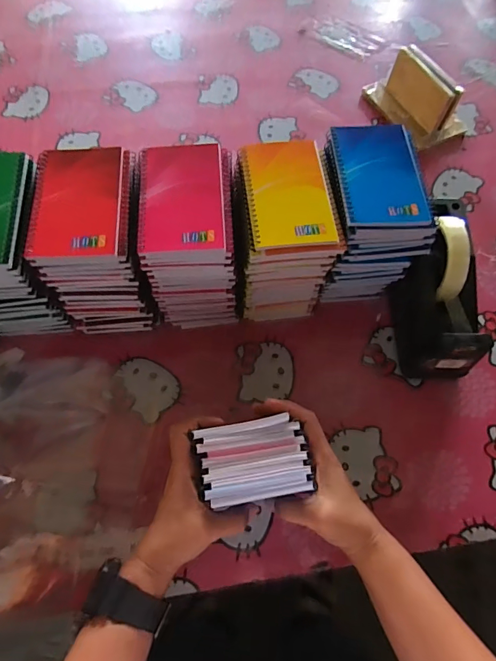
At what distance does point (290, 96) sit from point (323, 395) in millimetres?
522

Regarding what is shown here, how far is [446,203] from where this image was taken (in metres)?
0.49

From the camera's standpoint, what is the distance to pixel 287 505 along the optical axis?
336mm

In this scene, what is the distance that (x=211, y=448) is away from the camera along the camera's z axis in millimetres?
329

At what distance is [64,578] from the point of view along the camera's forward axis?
0.40 m

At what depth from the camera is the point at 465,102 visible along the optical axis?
27.74 inches

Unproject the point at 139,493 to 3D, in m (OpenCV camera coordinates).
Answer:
(-0.117, 0.176, 0.434)

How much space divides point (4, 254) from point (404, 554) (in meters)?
0.43

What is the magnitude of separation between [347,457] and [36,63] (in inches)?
32.44

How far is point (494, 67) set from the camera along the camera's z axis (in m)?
0.75

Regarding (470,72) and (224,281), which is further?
(470,72)

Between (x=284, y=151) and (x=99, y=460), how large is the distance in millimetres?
391

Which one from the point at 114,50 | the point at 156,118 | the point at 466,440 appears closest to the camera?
the point at 466,440

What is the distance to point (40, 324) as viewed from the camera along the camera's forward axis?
0.48 metres

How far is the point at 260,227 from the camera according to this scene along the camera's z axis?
1.266ft

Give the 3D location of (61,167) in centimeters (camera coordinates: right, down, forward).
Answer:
(-18.8, -16.5, 40.7)

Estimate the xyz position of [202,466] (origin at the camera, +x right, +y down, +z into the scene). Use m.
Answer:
(-0.036, 0.108, 0.323)

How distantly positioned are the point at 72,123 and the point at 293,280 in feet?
1.57

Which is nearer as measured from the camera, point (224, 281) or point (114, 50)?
point (224, 281)

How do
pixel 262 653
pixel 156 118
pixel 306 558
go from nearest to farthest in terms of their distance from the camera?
1. pixel 306 558
2. pixel 156 118
3. pixel 262 653

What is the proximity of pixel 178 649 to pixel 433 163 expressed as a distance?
1.15 metres

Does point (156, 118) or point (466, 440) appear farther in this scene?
point (156, 118)

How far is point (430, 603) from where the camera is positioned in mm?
308
